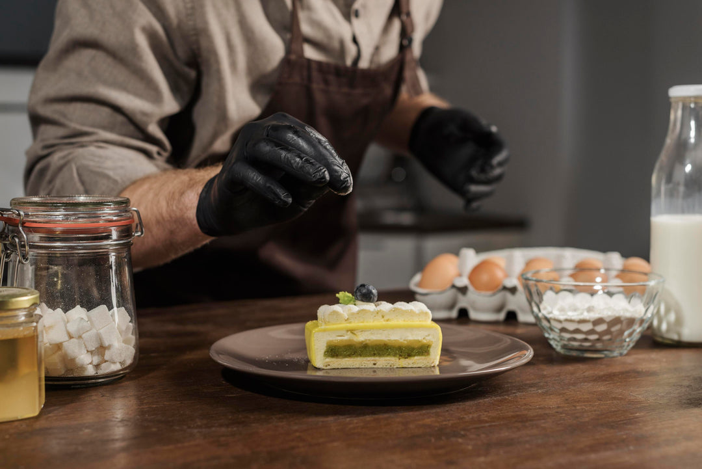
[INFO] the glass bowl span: 11.7 centimeters
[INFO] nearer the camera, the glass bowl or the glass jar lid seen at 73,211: the glass jar lid
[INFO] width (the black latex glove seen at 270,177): 8.9 centimeters
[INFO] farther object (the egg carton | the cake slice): the egg carton
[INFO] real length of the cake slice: 11.3 centimeters
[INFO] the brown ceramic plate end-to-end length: 25.6 centimeters
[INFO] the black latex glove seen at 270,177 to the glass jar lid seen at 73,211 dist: 17.7 centimeters
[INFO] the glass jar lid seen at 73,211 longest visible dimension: 9.5 centimeters
